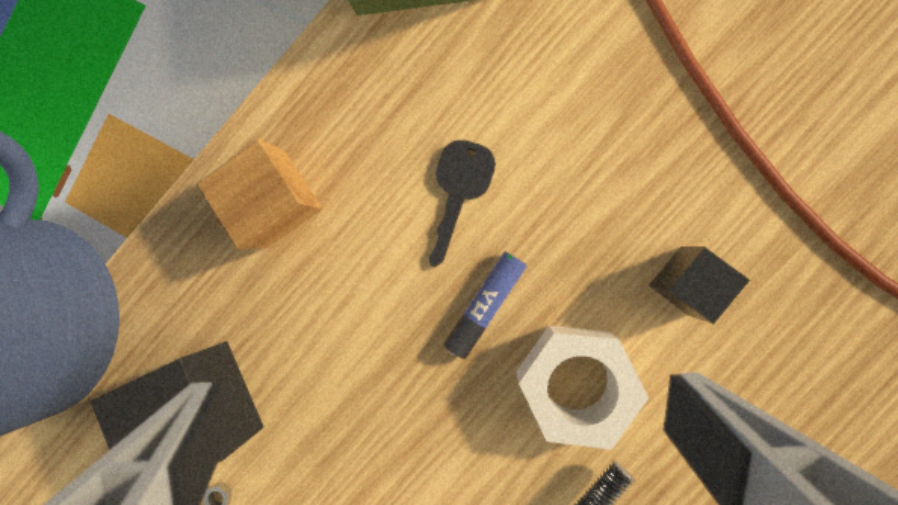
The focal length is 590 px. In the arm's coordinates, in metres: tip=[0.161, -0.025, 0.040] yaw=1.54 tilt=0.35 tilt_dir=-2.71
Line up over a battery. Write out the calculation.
Battery: pixel (484, 306)
Spot straight below the gripper: (467, 324)
Offset right in the image ≈ 0.007 m
Offset up in the image ≈ 0.007 m
Image right, in the arm's axes = (cos(yaw), sin(yaw)) = (cos(1.54), sin(1.54)) = (0.031, 1.000)
Image up, in the arm's axes = (-sin(yaw), cos(yaw)) = (-1.000, 0.031)
Move = offset right × image right + offset up × image up = 0.007 × (0.031, 1.000) + 0.007 × (-1.000, 0.031) = (-0.007, 0.007) m
Goal = tip + move = (0.161, -0.025) + (-0.007, 0.007) = (0.154, -0.018) m
Distance to move = √((-0.007)² + 0.007²) = 0.010 m
Lined up already (within 0.02 m)? 0.010 < 0.02, so yes
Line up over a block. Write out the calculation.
Block: pixel (699, 283)
Spot straight below the gripper: (467, 324)
Offset right in the image ≈ 0.080 m
Offset up in the image ≈ 0.016 m
Image right, in the arm's axes = (cos(yaw), sin(yaw)) = (cos(1.54), sin(1.54)) = (0.031, 1.000)
Image up, in the arm's axes = (-sin(yaw), cos(yaw)) = (-1.000, 0.031)
Move = offset right × image right + offset up × image up = 0.080 × (0.031, 1.000) + 0.016 × (-1.000, 0.031) = (-0.014, 0.080) m
Goal = tip + move = (0.161, -0.025) + (-0.014, 0.080) = (0.147, 0.055) m
Distance to move = √((-0.014)² + 0.080²) = 0.081 m
Lined up already (within 0.02 m)? 0.081 ≥ 0.02, so no
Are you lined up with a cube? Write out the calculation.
Cube: pixel (259, 195)
Spot straight below the gripper: (467, 324)
Offset right in the image ≈ -0.075 m
Offset up in the image ≈ 0.050 m
Image right, in the arm's axes = (cos(yaw), sin(yaw)) = (cos(1.54), sin(1.54)) = (0.031, 1.000)
Image up, in the arm's axes = (-sin(yaw), cos(yaw)) = (-1.000, 0.031)
Move = offset right × image right + offset up × image up = -0.075 × (0.031, 1.000) + 0.050 × (-1.000, 0.031) = (-0.052, -0.073) m
Goal = tip + move = (0.161, -0.025) + (-0.052, -0.073) = (0.109, -0.098) m
Distance to move = √((-0.052)² + (-0.073)²) = 0.090 m
Lined up (within 0.02 m)? 0.090 ≥ 0.02, so no
